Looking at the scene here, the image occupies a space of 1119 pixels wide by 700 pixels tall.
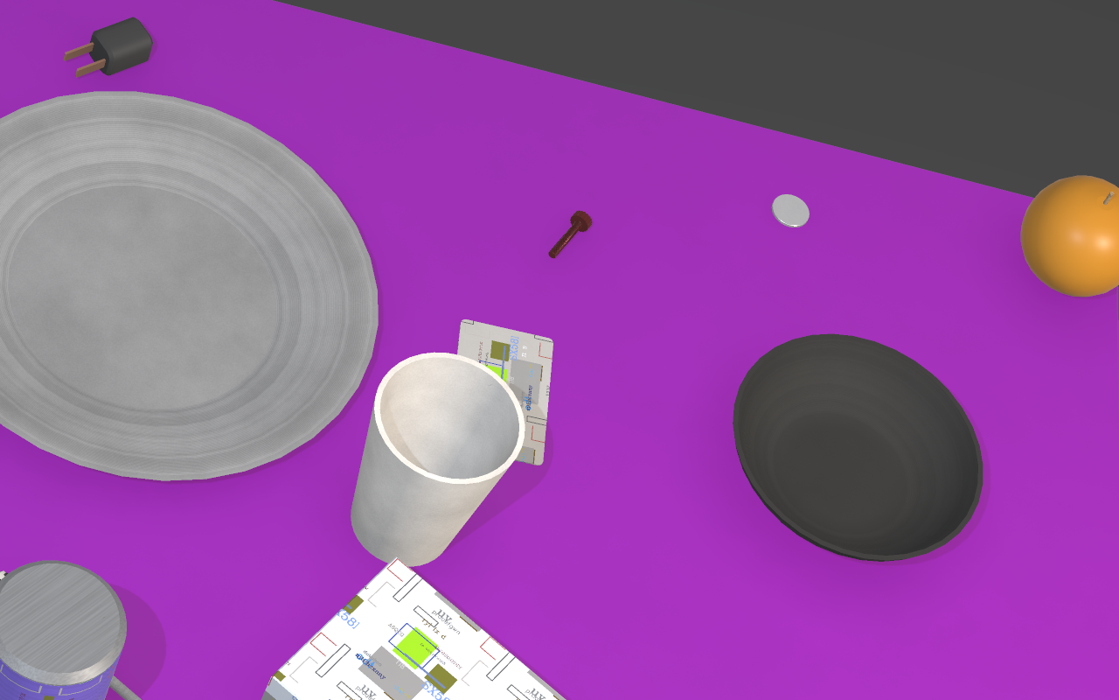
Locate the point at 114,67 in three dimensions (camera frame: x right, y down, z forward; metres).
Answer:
(-0.251, -0.159, 1.856)

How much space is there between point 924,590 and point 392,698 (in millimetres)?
351

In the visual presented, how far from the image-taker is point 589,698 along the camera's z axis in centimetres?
172.5

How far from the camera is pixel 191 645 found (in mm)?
1676

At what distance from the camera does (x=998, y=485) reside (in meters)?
1.881

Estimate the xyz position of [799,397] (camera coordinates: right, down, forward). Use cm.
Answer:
(13.6, 2.7, 186.4)

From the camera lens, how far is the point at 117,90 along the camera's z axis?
1.862 meters

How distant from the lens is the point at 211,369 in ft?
5.804

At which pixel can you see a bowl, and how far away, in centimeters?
(857, 448), 186.2 centimeters

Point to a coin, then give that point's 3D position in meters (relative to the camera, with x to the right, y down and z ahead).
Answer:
(790, 211), at (0.137, -0.082, 1.950)

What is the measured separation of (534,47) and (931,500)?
3.773ft

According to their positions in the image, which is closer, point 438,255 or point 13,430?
point 13,430

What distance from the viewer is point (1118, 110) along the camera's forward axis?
3077 millimetres

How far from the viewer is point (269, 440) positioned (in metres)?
1.739

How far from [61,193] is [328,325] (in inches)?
6.46

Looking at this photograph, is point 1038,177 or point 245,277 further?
point 1038,177

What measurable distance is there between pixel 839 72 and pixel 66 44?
125.7 centimetres

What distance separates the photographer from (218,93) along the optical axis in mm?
1881
